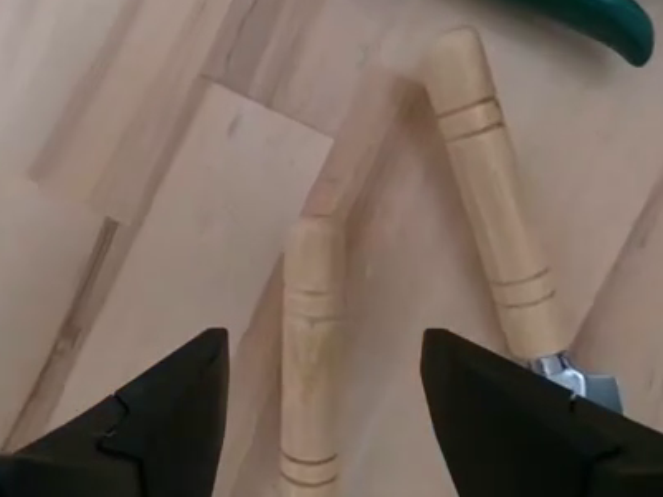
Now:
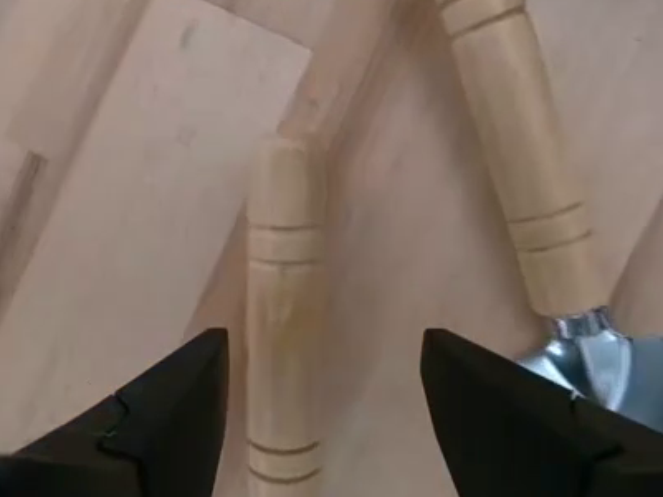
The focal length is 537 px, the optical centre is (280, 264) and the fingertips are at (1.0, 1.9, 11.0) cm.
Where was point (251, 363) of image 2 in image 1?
[285, 392]
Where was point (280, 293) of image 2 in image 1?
[309, 341]
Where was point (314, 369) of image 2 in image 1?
[336, 398]
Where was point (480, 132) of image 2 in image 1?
[468, 214]
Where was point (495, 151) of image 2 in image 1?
[480, 230]
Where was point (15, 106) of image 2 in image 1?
[95, 181]
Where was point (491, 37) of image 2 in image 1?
[477, 143]
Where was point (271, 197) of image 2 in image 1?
[303, 268]
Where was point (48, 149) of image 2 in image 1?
[121, 215]
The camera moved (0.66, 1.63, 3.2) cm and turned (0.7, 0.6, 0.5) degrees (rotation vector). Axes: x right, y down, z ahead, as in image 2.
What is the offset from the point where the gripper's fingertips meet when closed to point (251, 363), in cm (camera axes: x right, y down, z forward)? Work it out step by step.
Match in image 1: (285, 392)
Lens distortion: small
Corrected for the turn = (285, 392) rotated by (-0.7, -0.6, -0.5) degrees = (281, 399)
Shift in y = 399 - 363 = 36 px
Pixels from centre = 399 - 264 = 135 px
Depth = (focal length × move down - pixels from centre × move ahead) / shift = (537 × 1.63 - 135 × 3.2) / 36 = (875.31 - 432) / 36 = 443.31 / 36 = 12.3 cm
Right of the camera = (x - centre x) × depth / focal length = (251 - 280) × 12.3 / 537 = -0.7 cm
Down from the camera = (y - centre y) × depth / focal length = (363 - 264) × 12.3 / 537 = 2.3 cm
Offset = (right, down, depth) - fingertips = (-0.7, 2.3, 12.3) - (1.0, 1.9, 11.0) = (-1.7, 0.4, 1.3) cm
Between the fingers? maybe
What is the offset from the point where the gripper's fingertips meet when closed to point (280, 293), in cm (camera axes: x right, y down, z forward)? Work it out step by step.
Match in image 1: (309, 341)
Lens distortion: small
Corrected for the turn = (309, 341) rotated by (-0.7, -0.6, -0.5) degrees = (304, 347)
Shift in y = 347 - 293 = 54 px
Pixels from centre = 347 - 264 = 83 px
Depth = (focal length × move down - pixels from centre × move ahead) / shift = (537 × 1.63 - 83 × 3.2) / 54 = (875.31 - 265.6) / 54 = 609.71 / 54 = 11.3 cm
Right of the camera = (x - centre x) × depth / focal length = (280 - 280) × 11.3 / 537 = 0.0 cm
Down from the camera = (y - centre y) × depth / focal length = (293 - 264) × 11.3 / 537 = 0.6 cm
Offset = (right, down, depth) - fingertips = (0.0, 0.6, 11.3) - (1.0, 1.9, 11.0) = (-1.0, -1.3, 0.3) cm
Between the fingers? maybe
